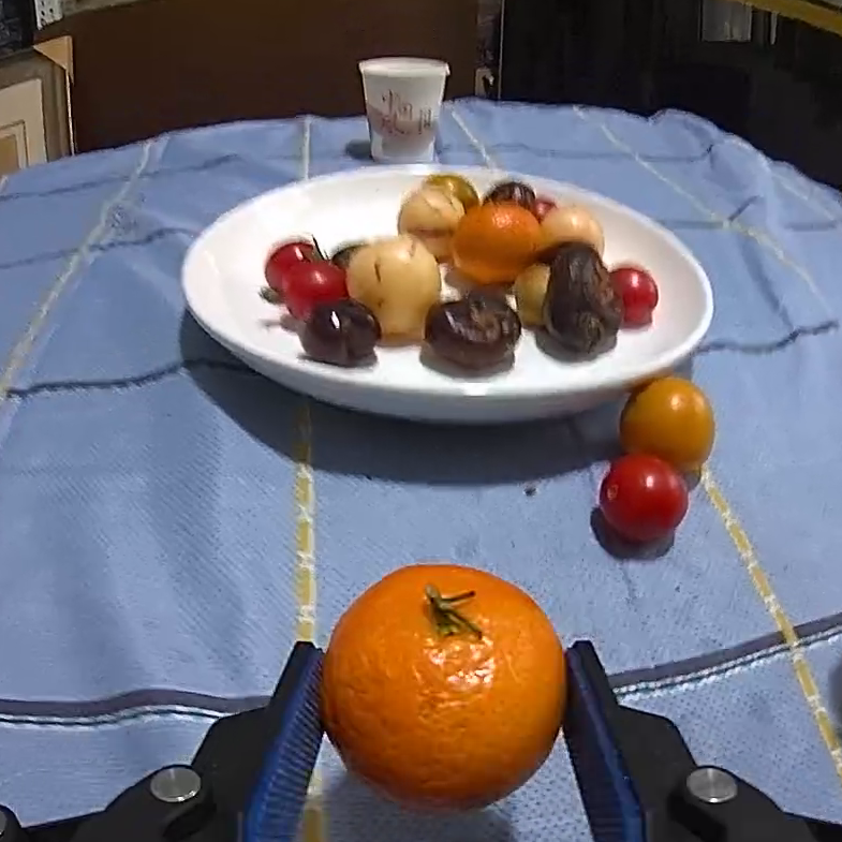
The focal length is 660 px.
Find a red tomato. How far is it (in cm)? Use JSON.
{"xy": [641, 495], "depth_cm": 21.0}
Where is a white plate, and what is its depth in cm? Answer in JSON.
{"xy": [237, 272], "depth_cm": 30.7}
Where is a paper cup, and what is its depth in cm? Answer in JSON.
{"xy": [403, 109], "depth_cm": 45.8}
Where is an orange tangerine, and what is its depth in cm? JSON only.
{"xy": [443, 685], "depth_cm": 9.9}
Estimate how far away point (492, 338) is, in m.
0.261
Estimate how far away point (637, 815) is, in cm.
7.2
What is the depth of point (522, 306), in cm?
29.9
